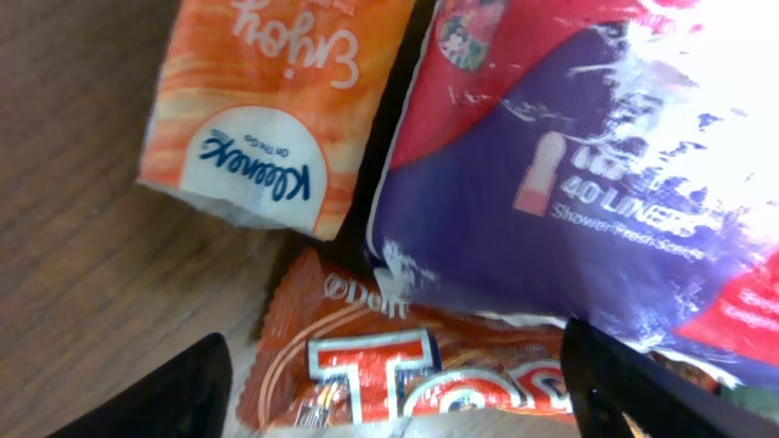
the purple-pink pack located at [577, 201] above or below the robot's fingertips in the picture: Above
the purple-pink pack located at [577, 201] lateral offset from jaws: Right: 3.9cm
